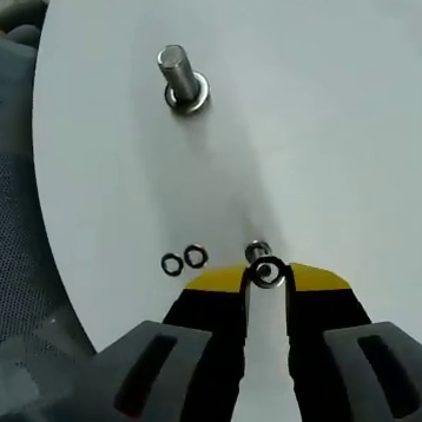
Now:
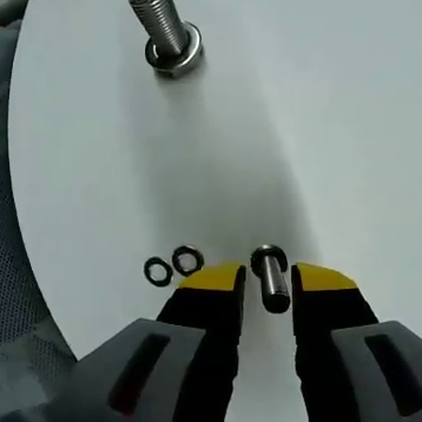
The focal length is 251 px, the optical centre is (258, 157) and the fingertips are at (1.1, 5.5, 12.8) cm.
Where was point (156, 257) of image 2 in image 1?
[170, 253]
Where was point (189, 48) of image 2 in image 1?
[199, 95]
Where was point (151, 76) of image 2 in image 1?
[168, 112]
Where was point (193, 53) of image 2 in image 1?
[203, 100]
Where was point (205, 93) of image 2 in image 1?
[211, 132]
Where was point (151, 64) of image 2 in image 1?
[169, 104]
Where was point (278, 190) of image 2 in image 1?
[271, 204]
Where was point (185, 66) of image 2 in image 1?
[196, 109]
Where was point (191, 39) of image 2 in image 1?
[201, 88]
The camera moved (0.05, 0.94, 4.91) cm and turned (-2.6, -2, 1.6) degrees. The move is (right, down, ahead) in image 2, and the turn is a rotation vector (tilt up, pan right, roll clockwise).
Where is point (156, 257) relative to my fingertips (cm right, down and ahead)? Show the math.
Same point in image 1: (170, 253)
Lens distortion: significant, but it mostly cancels in the depth
Without the rotation = (170, 253) rotated by (2.6, 2, -1.6) degrees = (184, 241)
Parallax in x = 184 - 156 = 28 px
Pixels from centre = 184 - 258 = -74 px
Depth = (focal length * move right - pixels from centre * move ahead) / parallax = (251 * 0.05 - (-74) * 4.91) / 28 = (12.55 - (-363.34)) / 28 = 375.89 / 28 = 13.4 cm
Right of the camera: about -6.2 cm
Down from the camera: about 6.1 cm
From the fingertips = (right, down, depth) - fingertips = (-6.2, 6.1, 13.4) - (1.1, 5.5, 12.8) = (-7.3, 0.6, 0.6) cm
Is that point where the fingertips would close? no
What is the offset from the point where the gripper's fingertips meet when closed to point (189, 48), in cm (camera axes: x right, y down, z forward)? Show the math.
Same point in image 1: (199, 95)
Lens distortion: too large to triangulate
Depth by eye: about 13.4 cm
Right of the camera: about -4.1 cm
Down from the camera: about -6.4 cm
From the fingertips = (right, down, depth) - fingertips = (-4.1, -6.4, 13.4) - (1.1, 5.5, 12.8) = (-5.2, -11.9, 0.6) cm
Is that point where the fingertips would close? no
